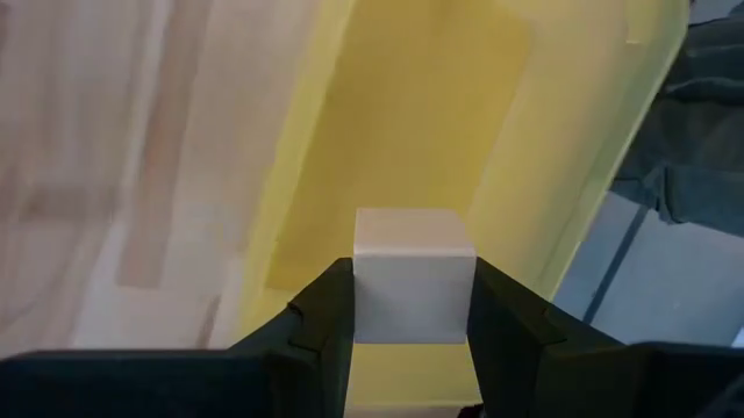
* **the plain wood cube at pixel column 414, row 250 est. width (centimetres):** 3
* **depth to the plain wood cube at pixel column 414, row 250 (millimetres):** 94
